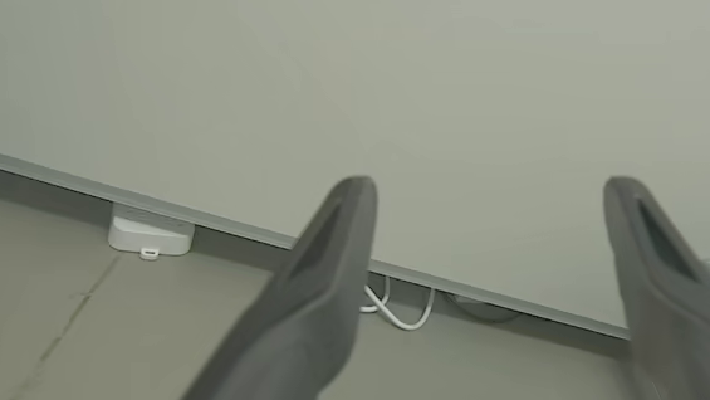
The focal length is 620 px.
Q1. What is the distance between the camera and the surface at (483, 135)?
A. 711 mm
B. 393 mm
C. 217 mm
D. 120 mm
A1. A. 711 mm

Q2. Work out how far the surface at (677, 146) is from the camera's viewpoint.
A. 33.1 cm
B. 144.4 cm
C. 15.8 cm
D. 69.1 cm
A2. D. 69.1 cm

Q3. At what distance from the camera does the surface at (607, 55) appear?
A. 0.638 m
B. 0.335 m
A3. A. 0.638 m

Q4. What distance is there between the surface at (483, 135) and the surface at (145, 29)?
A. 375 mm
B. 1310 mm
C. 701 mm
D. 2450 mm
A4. A. 375 mm

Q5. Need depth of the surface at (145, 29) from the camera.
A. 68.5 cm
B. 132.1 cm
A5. A. 68.5 cm

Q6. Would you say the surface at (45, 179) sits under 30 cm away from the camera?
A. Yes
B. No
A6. B. No

